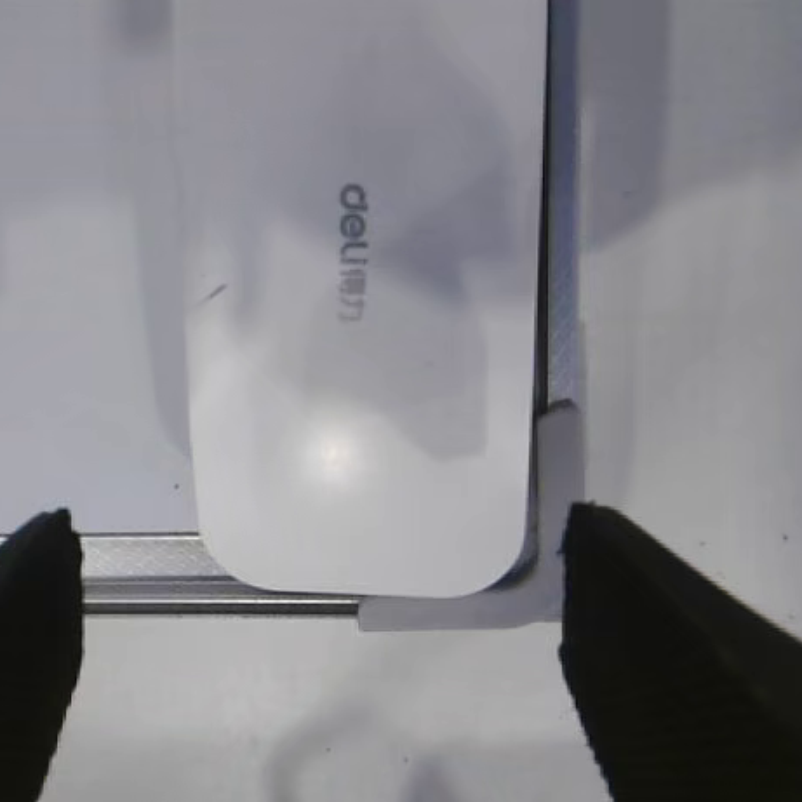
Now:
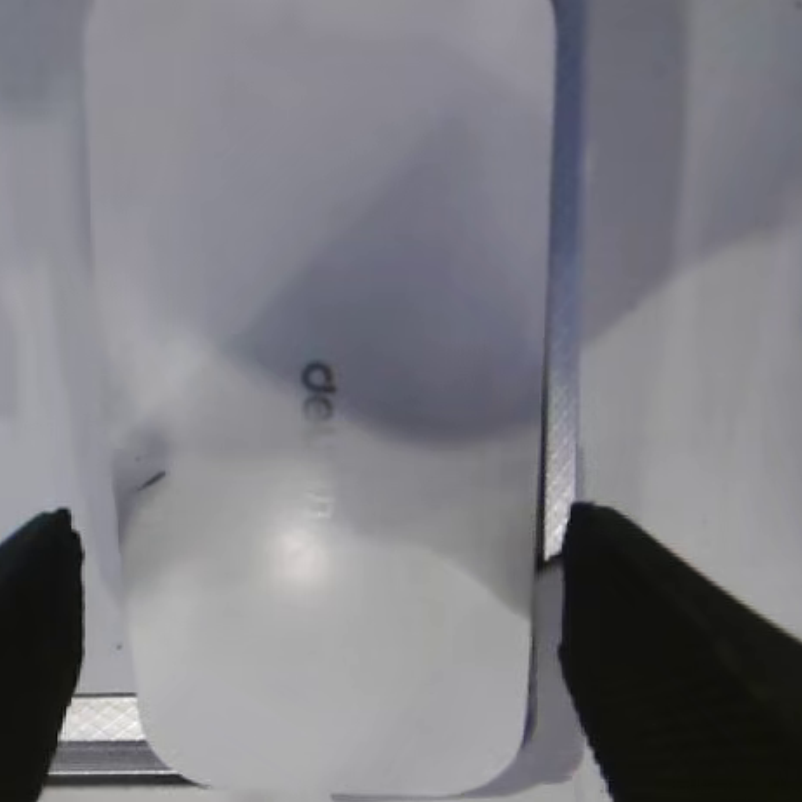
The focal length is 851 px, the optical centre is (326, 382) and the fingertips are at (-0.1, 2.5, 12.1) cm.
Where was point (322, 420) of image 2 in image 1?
[356, 235]
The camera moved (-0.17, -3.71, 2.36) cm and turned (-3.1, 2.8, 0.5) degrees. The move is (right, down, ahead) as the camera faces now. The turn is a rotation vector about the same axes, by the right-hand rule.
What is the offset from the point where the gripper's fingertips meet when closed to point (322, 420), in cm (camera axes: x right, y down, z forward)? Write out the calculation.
In image 1: (356, 235)
Lens distortion: small
Corrected for the turn = (356, 235) rotated by (3.1, -2.8, -0.5) degrees = (313, 187)
Parallax in y = 187 - 420 = -233 px
Pixels from centre = 187 - 382 = -195 px
Depth = (focal length * move down - pixels from centre * move ahead) / parallax = (851 * (-3.71) - (-195) * 2.36) / (-233) = (-3157.21 - (-460.2)) / (-233) = -2697.01 / (-233) = 11.6 cm
Right of the camera = (x - centre x) * depth / focal length = (322 - 326) * 11.6 / 851 = -0.1 cm
Down from the camera = (y - centre y) * depth / focal length = (420 - 382) * 11.6 / 851 = 0.5 cm
From the fingertips = (right, down, depth) - fingertips = (-0.1, 0.5, 11.6) - (-0.1, 2.5, 12.1) = (0.0, -2.0, -0.5) cm
Is that point where the fingertips would close? no
